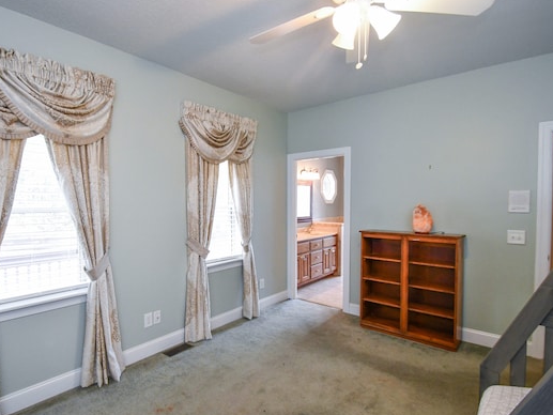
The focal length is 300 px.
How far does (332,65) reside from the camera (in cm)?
281

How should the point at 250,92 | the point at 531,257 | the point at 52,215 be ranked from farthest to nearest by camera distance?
the point at 250,92 → the point at 531,257 → the point at 52,215

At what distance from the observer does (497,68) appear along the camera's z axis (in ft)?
9.79

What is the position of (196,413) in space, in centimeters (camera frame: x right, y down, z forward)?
(-54, 138, 199)

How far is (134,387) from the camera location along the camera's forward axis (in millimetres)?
2208

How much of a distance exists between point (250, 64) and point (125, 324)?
2.55 metres

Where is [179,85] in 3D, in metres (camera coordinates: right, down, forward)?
(-0.97, -1.20, 2.87)

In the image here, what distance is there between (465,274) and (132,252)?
321cm

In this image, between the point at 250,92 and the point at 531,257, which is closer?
the point at 531,257

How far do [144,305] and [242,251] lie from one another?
1.31 m

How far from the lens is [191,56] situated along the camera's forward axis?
2547 mm

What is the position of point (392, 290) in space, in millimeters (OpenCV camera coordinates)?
(1314, 956, 3642)

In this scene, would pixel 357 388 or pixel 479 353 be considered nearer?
pixel 357 388

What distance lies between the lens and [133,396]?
211 cm

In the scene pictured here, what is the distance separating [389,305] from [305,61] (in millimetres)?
2616

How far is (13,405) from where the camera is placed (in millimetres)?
1865

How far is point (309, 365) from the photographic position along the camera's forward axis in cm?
265

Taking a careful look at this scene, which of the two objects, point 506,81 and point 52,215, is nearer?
point 52,215

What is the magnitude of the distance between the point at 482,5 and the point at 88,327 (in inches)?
120

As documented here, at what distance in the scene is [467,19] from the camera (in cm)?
217

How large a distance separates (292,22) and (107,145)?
169 cm

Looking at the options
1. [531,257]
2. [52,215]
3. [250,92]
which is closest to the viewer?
[52,215]

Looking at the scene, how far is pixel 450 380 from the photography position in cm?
251
